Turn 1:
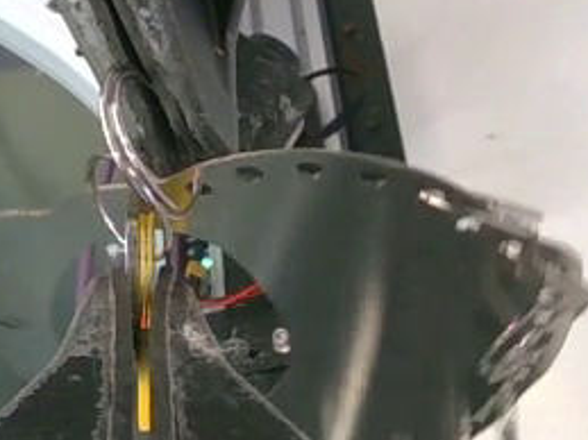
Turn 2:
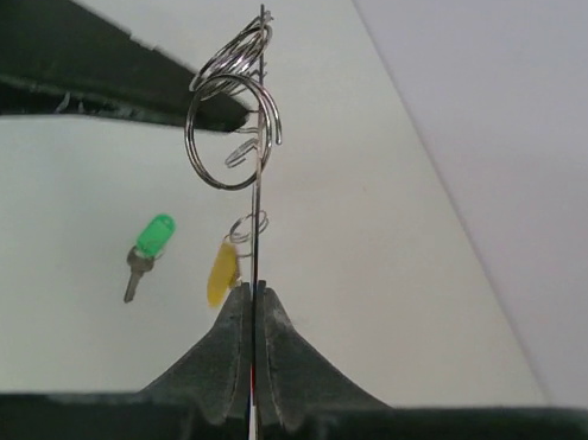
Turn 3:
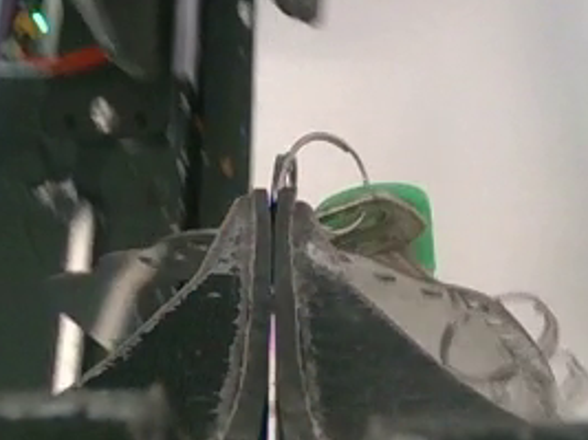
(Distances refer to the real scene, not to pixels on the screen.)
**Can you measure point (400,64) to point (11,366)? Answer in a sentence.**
In the real scene, point (400,64) and point (11,366) are separated by 26.7 centimeters, point to point.

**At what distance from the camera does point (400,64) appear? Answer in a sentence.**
The depth of point (400,64) is 54.6 centimeters.

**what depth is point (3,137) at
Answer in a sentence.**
The z-distance from the camera to point (3,137) is 53.0 centimeters.

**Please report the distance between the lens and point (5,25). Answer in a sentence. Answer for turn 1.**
The camera's distance to point (5,25) comes out to 48.2 centimeters.

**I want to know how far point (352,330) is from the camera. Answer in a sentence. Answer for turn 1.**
The estimated depth of point (352,330) from the camera is 15.1 centimeters.

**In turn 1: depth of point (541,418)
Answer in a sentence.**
The z-distance from the camera to point (541,418) is 49.2 centimeters.

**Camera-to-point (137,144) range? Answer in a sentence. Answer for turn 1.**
Point (137,144) lies at roughly 15.2 centimeters from the camera.

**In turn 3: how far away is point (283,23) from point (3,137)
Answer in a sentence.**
The vector from point (3,137) to point (283,23) has a length of 17.4 centimeters.

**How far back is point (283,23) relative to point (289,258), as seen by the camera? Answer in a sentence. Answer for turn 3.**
Along the depth axis, point (283,23) lies beyond point (289,258) by 44.4 centimeters.

